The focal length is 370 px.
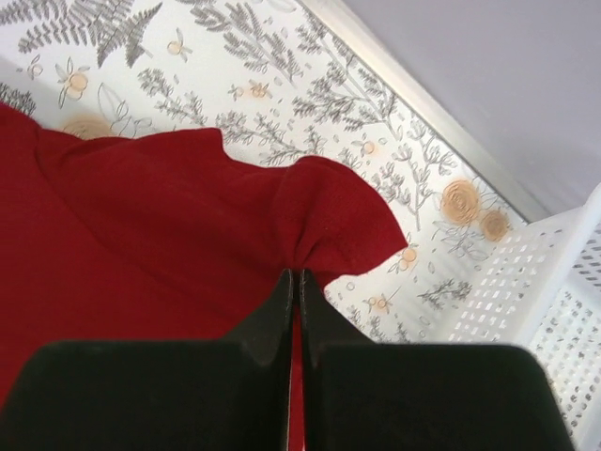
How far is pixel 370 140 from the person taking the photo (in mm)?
295

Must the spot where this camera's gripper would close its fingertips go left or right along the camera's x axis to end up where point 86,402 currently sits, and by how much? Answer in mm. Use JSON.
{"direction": "left", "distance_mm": 17}

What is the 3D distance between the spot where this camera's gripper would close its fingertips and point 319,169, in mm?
44

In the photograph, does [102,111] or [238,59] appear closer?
[102,111]

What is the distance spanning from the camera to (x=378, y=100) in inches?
11.65

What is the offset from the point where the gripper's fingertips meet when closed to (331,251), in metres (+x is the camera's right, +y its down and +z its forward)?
(0.014, -0.010, 0.000)

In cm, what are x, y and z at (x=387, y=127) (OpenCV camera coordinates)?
(7.0, -8.3, 29.8)

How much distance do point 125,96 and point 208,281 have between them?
5.43 inches

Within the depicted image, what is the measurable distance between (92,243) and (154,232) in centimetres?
4.3

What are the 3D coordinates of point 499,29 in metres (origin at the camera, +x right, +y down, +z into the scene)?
(0.123, -0.124, 0.226)

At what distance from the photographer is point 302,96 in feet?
0.92

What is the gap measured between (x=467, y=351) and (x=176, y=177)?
223mm

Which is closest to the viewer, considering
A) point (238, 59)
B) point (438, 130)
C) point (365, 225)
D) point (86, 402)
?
point (86, 402)

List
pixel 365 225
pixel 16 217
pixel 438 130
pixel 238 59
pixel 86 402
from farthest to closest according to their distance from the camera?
pixel 438 130 → pixel 238 59 → pixel 16 217 → pixel 365 225 → pixel 86 402

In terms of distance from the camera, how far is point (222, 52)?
0.866 feet

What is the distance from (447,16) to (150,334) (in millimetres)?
289

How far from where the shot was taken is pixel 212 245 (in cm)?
22.8

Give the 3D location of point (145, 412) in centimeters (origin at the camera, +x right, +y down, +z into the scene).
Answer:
(-1.3, 1.5, 3.0)

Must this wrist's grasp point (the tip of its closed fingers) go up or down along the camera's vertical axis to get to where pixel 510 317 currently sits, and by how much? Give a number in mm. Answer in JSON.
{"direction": "down", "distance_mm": 37}

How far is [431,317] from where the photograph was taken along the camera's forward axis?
314mm

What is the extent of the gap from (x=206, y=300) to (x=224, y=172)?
0.277 feet

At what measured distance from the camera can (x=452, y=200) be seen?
12.42 inches

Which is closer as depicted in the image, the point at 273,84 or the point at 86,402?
the point at 86,402

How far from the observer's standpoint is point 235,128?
0.27 m

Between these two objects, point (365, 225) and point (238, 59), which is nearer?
point (365, 225)

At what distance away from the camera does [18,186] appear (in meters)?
0.23

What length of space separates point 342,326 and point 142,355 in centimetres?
6.2
